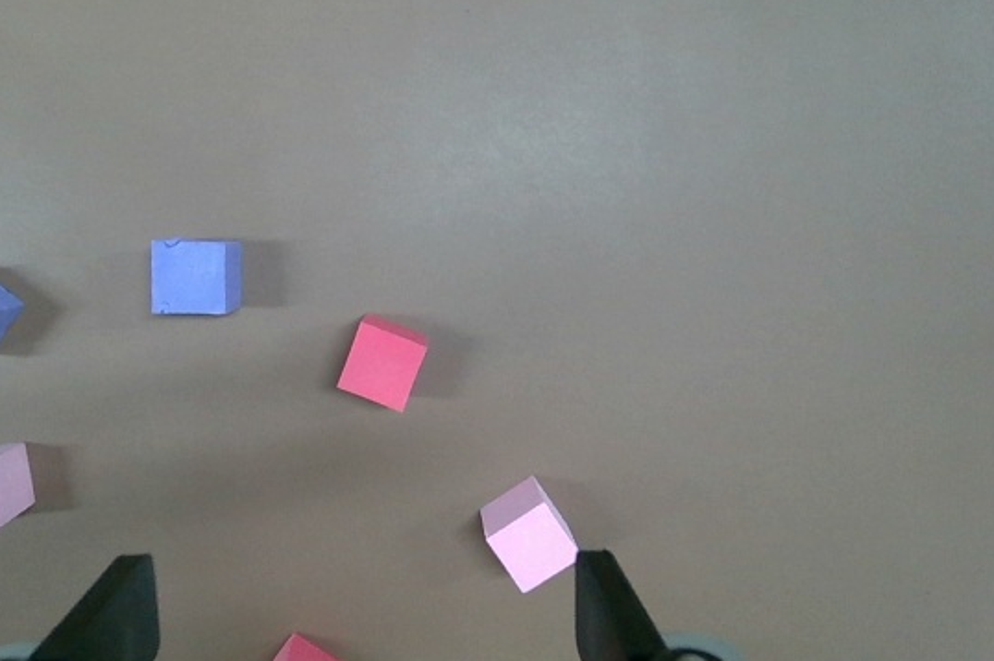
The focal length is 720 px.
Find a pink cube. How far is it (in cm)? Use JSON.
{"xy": [527, 530], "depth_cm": 59.5}
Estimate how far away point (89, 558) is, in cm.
67.2
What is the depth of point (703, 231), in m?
0.64
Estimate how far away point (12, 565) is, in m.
0.67
